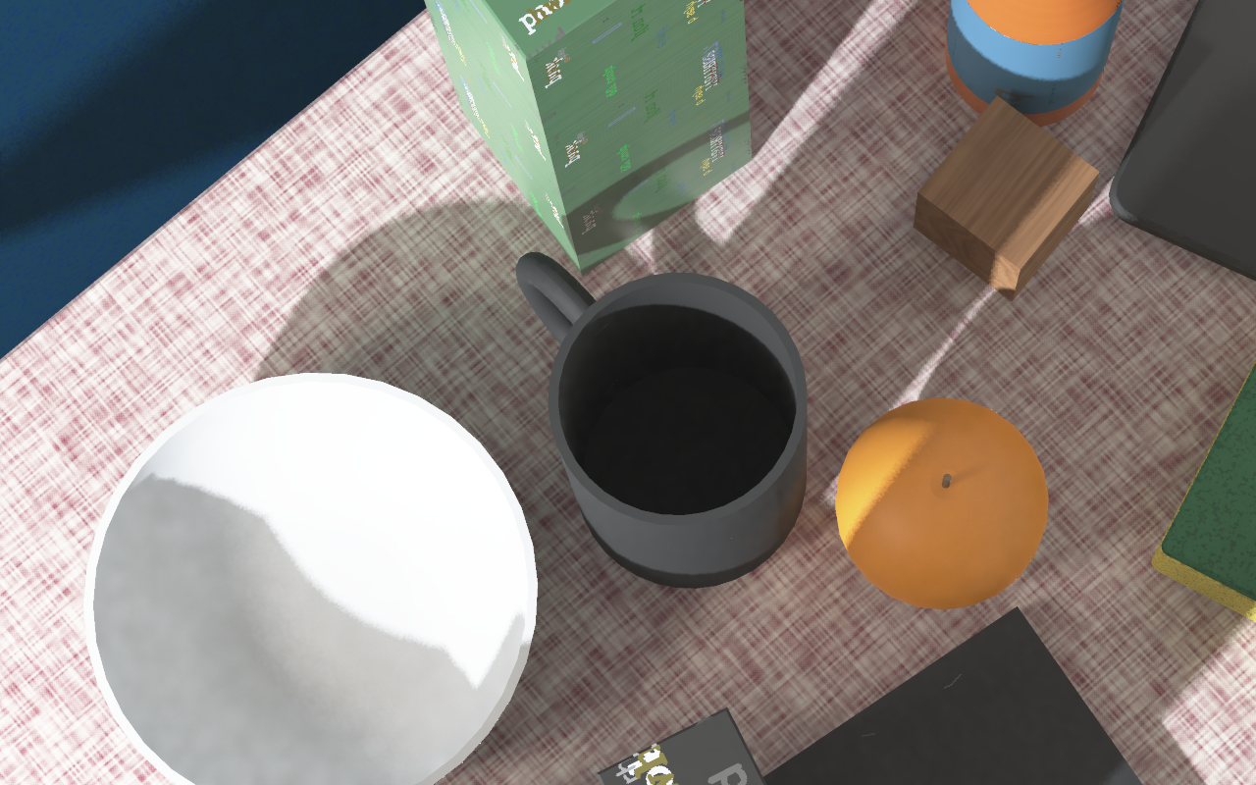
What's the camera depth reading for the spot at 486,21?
851 millimeters
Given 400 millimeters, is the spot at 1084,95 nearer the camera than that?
no
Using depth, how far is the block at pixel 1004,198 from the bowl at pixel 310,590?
256 millimeters
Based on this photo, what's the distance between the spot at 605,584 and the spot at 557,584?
16 millimeters
